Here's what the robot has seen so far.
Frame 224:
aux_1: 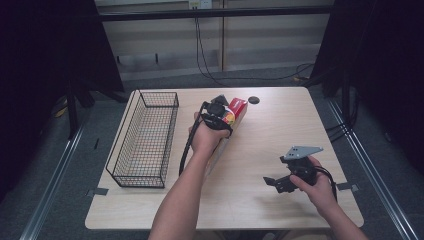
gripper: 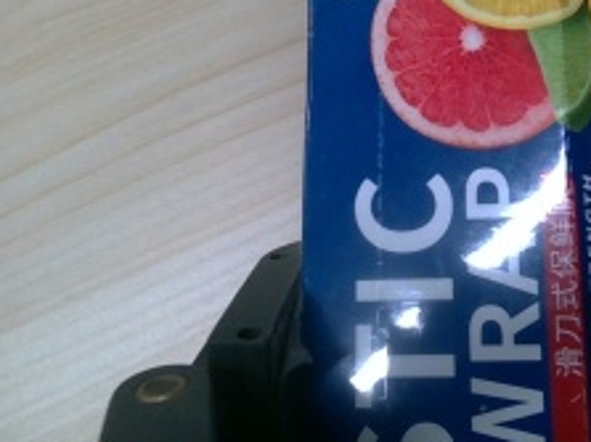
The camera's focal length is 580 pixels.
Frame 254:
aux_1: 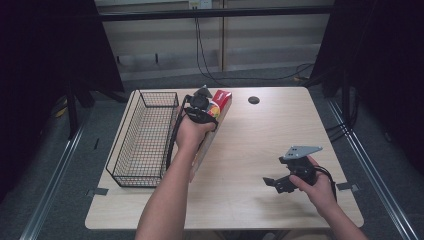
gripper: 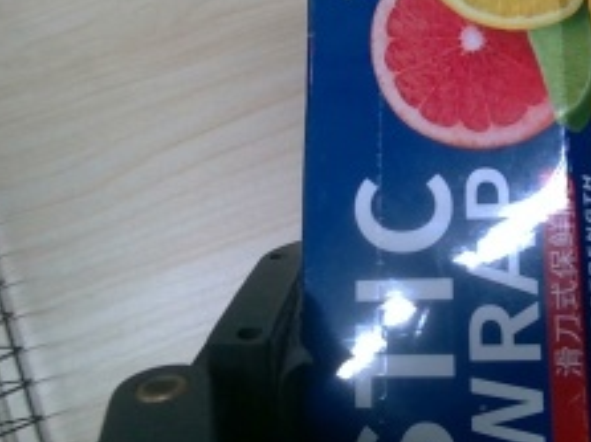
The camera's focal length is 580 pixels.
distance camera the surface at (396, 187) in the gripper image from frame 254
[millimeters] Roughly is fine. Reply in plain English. Its depth is about 83 mm.
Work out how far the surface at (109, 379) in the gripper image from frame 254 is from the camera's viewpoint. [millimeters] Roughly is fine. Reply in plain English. Looks like 231 mm.
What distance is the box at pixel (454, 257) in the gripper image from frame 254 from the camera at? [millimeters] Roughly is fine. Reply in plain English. 79 mm or so.
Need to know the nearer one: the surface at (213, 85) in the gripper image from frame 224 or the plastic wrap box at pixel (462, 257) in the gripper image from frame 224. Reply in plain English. It's the plastic wrap box at pixel (462, 257) in the gripper image from frame 224.
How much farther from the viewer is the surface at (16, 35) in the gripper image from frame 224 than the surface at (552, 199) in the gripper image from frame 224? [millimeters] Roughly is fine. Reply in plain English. Depth difference is 144 mm.
